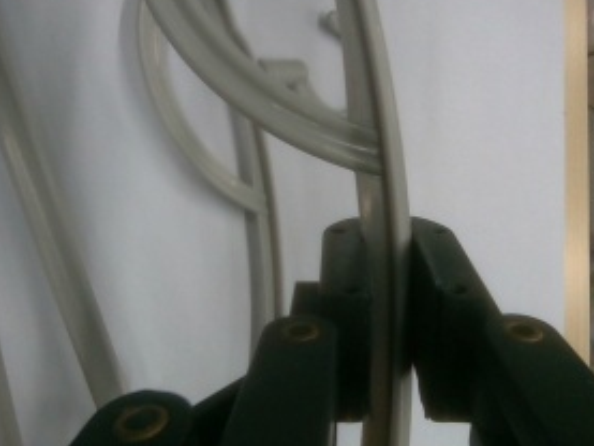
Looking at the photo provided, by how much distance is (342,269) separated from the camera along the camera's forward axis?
0.08m

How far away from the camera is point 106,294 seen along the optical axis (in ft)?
0.59

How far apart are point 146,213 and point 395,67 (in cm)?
17.2

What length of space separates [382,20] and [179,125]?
15.1cm

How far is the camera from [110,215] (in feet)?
0.60

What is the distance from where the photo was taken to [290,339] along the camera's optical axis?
67 mm

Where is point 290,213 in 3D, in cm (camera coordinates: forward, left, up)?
(22.9, 0.3, 0.5)

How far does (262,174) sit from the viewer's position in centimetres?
21.5

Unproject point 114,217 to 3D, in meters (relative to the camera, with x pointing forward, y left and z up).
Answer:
(0.184, 0.069, 0.002)

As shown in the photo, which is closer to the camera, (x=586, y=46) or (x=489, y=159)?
(x=489, y=159)

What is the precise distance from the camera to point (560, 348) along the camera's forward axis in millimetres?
61

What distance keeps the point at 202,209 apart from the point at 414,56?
0.17m

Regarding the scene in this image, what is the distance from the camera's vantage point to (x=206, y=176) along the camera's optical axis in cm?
19.8

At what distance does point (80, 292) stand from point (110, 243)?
20 millimetres

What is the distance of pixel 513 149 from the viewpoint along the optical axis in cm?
35.0

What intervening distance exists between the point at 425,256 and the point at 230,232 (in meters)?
0.14

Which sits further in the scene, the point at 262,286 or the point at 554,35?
the point at 554,35

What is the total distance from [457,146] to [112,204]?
0.730 feet

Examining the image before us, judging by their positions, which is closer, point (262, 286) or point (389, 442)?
point (389, 442)

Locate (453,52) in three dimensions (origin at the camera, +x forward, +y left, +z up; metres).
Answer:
(0.312, -0.108, 0.117)

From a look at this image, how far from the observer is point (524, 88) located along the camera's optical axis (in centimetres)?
36.4

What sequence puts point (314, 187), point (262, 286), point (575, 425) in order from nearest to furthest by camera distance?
1. point (575, 425)
2. point (262, 286)
3. point (314, 187)

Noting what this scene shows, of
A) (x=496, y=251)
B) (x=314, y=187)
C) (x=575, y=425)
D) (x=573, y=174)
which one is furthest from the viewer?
(x=573, y=174)
